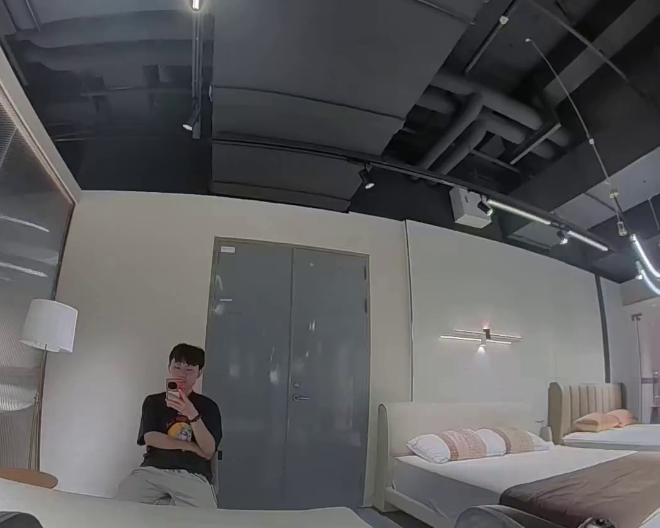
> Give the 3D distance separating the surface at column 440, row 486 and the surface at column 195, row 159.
348.0 cm
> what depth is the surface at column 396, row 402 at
303.7 cm
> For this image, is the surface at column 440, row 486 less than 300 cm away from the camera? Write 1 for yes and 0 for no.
1
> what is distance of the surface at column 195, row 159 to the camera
332.3 cm
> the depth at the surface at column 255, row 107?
230.1 cm
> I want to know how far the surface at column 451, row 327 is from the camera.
349.9 cm
